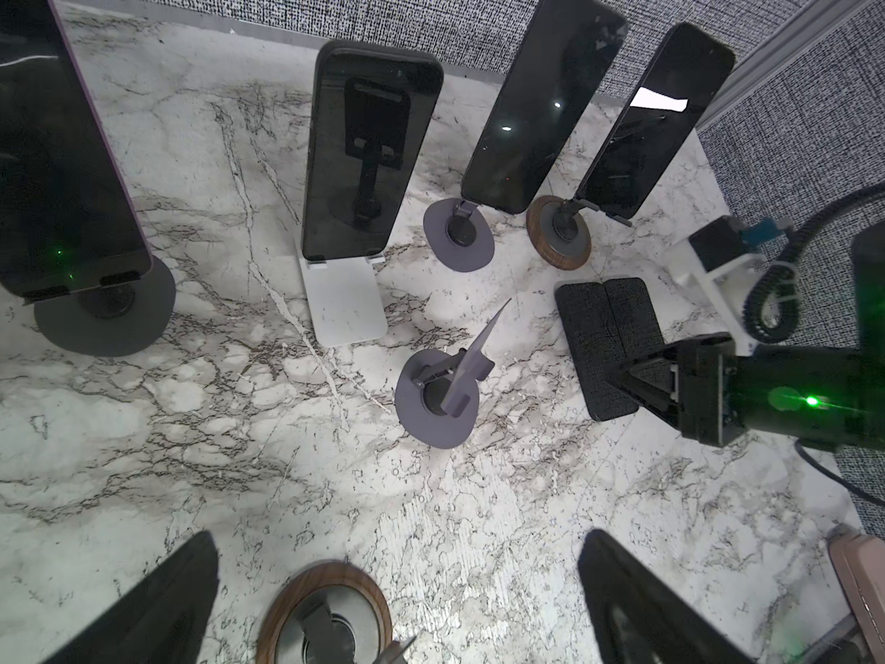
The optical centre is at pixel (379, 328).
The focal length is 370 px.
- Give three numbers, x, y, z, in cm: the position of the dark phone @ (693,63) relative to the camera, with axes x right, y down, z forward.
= (25.9, -22.8, 32.5)
